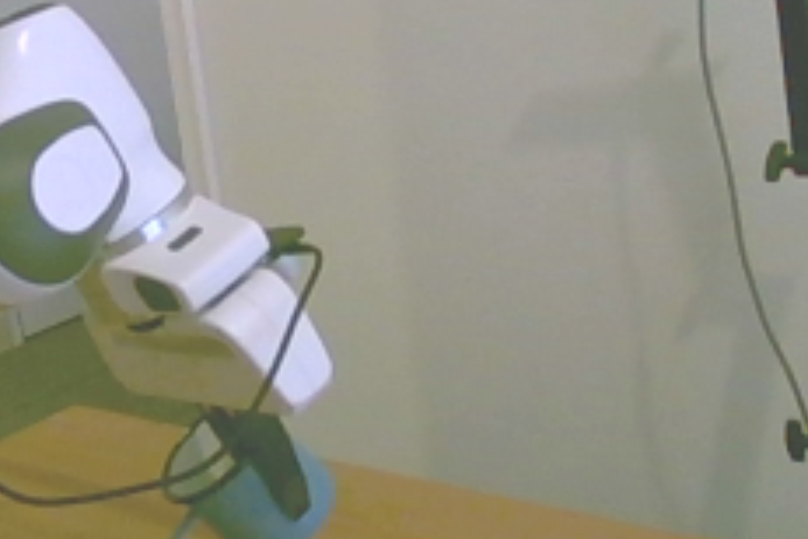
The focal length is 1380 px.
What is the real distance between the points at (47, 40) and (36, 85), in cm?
3.0
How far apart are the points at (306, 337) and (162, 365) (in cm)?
13.2
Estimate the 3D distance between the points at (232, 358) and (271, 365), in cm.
3.8
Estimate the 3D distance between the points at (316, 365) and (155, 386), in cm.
16.0
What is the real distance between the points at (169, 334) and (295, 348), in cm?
10.3
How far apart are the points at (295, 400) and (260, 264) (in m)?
0.077
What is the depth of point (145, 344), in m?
0.851
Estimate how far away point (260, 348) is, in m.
0.737
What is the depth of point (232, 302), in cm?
74.0
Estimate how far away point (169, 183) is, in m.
0.774
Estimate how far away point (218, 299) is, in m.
0.745
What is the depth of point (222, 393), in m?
0.808
